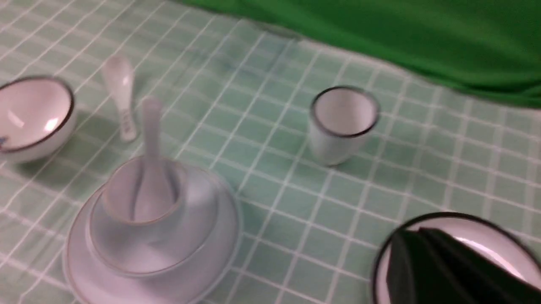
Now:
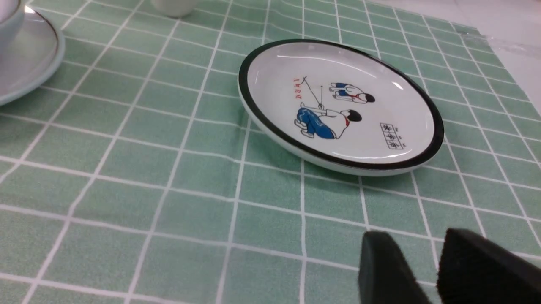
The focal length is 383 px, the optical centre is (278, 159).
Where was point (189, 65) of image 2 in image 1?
[334, 235]
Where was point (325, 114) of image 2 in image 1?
out of view
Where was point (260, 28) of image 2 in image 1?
[407, 176]
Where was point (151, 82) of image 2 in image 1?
[300, 258]
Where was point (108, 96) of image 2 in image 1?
[268, 276]
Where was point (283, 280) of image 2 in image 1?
out of view
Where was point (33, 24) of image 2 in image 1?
[219, 196]
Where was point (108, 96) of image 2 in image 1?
[268, 275]
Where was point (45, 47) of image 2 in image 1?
[227, 225]
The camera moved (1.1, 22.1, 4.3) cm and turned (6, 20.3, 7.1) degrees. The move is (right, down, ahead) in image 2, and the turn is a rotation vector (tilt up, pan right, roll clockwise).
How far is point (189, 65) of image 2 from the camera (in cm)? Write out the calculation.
In image 1: (334, 235)
Lens distortion: small
Corrected for the turn = (334, 235) rotated by (-6, -20.3, -7.1) degrees = (209, 280)
Disparity in y = 280 − 65 = 215 px
Pixels from centre = 280 − 159 = 121 px
Depth = (focal length × move down − pixels from centre × move ahead) / disparity = (383 × 22.1 − 121 × 4.3) / 215 = (8464.3 − 520.3) / 215 = 7944 / 215 = 36.9 cm
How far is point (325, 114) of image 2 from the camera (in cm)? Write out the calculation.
In image 1: out of view, so can't triangulate
Depth ≈ 35.7 cm
